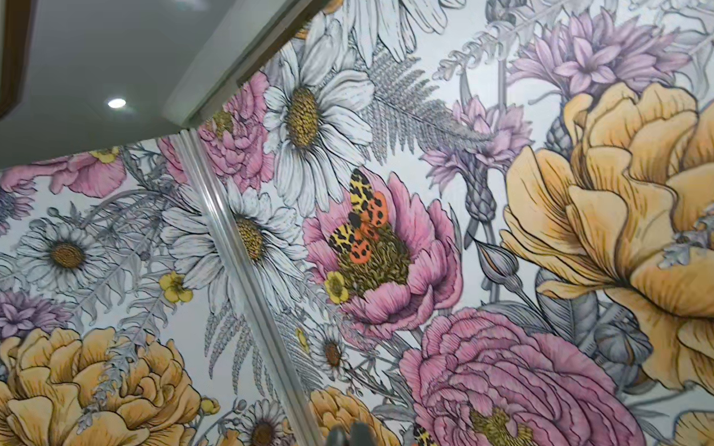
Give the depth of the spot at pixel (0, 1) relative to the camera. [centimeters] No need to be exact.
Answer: 125 cm
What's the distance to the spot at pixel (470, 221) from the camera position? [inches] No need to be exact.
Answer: 20 in
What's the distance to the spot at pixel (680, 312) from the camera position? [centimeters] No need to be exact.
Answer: 39 cm
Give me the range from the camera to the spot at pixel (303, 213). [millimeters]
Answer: 702 mm
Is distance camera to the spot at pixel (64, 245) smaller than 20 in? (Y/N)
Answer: N
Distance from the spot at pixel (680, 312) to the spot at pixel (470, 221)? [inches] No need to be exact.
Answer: 9 in
